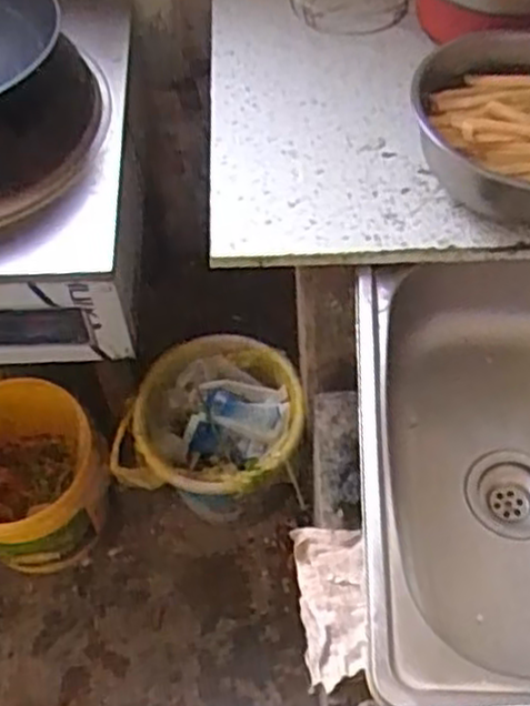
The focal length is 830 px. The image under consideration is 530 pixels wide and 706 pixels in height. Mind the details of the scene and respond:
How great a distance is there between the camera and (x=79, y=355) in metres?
1.132

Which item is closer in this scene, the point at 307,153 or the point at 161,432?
the point at 307,153

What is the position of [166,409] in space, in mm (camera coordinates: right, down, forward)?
(-159, 90, 1336)

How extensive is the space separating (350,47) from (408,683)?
2.502ft

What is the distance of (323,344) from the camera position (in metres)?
1.041

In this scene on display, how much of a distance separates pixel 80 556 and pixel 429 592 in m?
0.754

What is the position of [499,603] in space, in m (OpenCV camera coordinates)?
(0.244, 0.260, 0.857)

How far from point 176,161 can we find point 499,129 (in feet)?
2.305

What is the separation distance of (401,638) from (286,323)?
1.119 meters

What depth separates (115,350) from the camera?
112.3 cm

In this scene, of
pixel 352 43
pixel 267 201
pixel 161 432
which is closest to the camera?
pixel 267 201

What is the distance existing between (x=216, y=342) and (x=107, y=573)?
1.464 feet

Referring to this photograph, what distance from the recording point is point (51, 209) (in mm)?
1069

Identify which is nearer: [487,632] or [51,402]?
[487,632]

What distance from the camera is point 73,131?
1.044m

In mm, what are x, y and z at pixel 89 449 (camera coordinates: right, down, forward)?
(-275, 150, 1303)

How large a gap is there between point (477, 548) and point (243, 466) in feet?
1.457

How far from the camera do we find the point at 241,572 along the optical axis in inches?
55.51

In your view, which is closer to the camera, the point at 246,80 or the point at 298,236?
the point at 298,236

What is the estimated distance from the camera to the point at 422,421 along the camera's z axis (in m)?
0.961

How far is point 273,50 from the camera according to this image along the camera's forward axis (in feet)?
3.438

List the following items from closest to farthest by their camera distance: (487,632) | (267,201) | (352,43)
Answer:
(487,632) < (267,201) < (352,43)

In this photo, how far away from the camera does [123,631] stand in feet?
4.592
